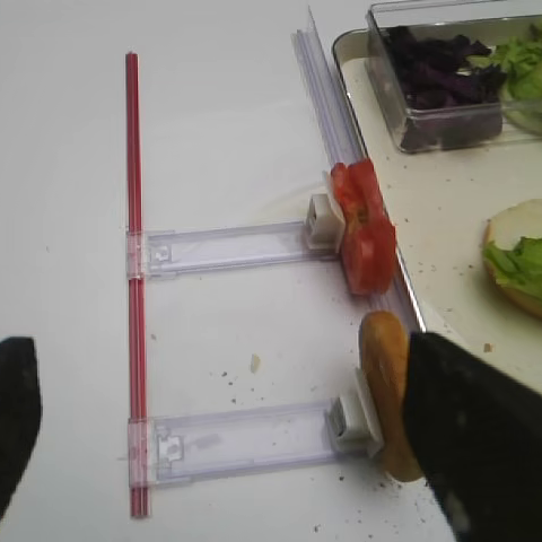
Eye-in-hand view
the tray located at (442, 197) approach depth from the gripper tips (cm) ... 30.9
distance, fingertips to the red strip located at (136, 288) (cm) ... 28.2
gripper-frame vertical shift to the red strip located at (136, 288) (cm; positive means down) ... 10.4
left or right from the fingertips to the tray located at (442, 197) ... right
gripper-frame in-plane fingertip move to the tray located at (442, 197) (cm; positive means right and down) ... (17.4, 5.2)
